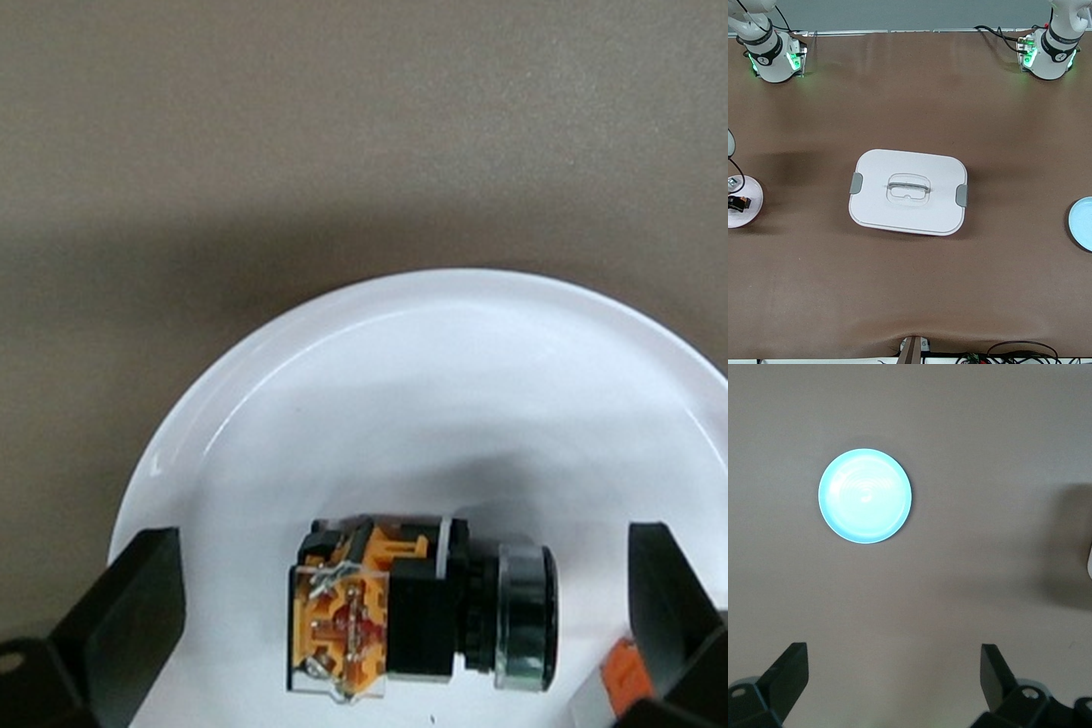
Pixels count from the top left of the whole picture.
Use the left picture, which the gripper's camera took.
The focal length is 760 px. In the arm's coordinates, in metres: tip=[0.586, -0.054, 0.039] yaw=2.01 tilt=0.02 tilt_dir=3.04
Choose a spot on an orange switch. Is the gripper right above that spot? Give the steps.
Orange switch: pixel (412, 603)
Spot straight below the gripper: (411, 465)
Gap right in the picture ~ 0.000 m
Gap up in the picture ~ -0.025 m
Picture right, in the arm's axes = (cos(yaw), sin(yaw)) = (cos(2.01), sin(2.01)) = (-0.425, 0.905)
Picture up, in the arm's axes = (-sin(yaw), cos(yaw)) = (-0.905, -0.425)
Move = gap right * picture right + gap up * picture up = 0.000 * (-0.425, 0.905) + (-0.025) * (-0.905, -0.425) = (0.023, 0.011) m
New position = tip + move = (0.586, -0.054) + (0.023, 0.011) = (0.609, -0.043) m
Distance to move = sqrt(0.023**2 + 0.011**2) = 0.025 m
Lined up (within 0.02 m)? 0.025 >= 0.02, so no
